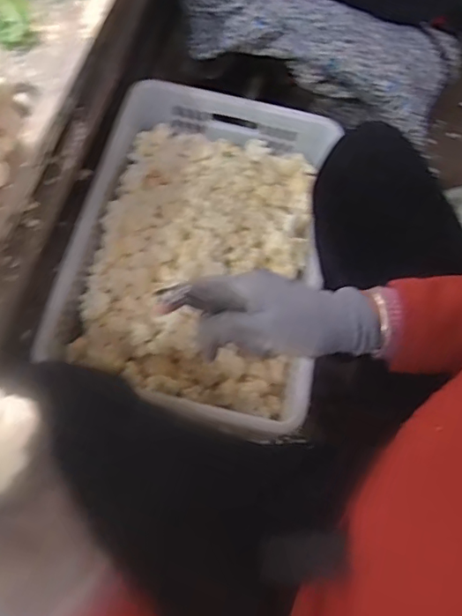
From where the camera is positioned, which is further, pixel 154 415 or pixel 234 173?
pixel 234 173

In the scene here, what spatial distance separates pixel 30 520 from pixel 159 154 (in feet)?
2.15

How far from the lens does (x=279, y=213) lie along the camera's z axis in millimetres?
838

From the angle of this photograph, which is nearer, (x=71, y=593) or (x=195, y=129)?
(x=71, y=593)

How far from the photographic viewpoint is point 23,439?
32.1 centimetres

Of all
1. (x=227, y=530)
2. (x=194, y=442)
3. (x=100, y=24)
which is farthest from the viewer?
(x=100, y=24)

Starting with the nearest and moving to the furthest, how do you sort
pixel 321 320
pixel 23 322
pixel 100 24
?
pixel 321 320, pixel 100 24, pixel 23 322

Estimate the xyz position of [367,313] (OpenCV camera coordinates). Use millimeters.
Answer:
(102, 3, 399)

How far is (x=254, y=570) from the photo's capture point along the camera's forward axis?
0.41 m

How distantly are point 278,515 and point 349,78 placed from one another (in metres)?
0.59

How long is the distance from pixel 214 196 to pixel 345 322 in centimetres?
47.0

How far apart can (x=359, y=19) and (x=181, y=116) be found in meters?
0.32

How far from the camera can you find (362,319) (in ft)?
1.30

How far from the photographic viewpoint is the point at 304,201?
2.819 feet

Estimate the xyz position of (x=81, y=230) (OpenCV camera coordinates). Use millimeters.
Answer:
(-226, -117, 768)

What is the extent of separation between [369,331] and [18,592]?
0.28 m

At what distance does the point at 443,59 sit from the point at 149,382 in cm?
71.6

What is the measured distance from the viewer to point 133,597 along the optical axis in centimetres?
34.7

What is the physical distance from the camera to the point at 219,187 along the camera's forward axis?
2.693 ft

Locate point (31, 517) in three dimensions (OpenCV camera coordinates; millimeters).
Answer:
(-125, 130, 328)

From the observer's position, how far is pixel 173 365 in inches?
28.78

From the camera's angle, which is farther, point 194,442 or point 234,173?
point 234,173

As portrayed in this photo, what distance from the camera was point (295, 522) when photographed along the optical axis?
1.456 feet
